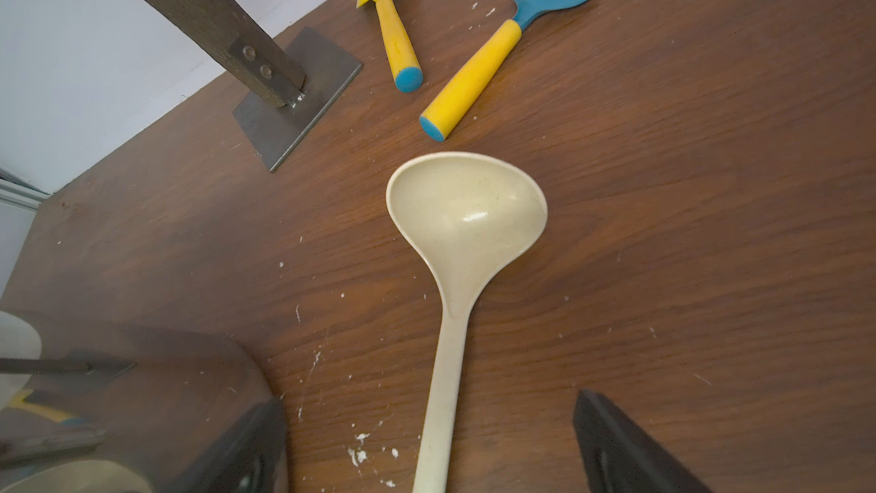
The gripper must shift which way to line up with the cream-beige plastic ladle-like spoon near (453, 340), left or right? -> Right.
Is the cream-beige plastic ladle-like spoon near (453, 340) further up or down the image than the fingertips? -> Up.
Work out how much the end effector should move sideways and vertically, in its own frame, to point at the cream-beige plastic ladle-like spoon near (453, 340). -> Right 20 mm / down 60 mm.
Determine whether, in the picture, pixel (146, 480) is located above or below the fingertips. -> Below.
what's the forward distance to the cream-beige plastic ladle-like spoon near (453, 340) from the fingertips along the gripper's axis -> 91 mm.
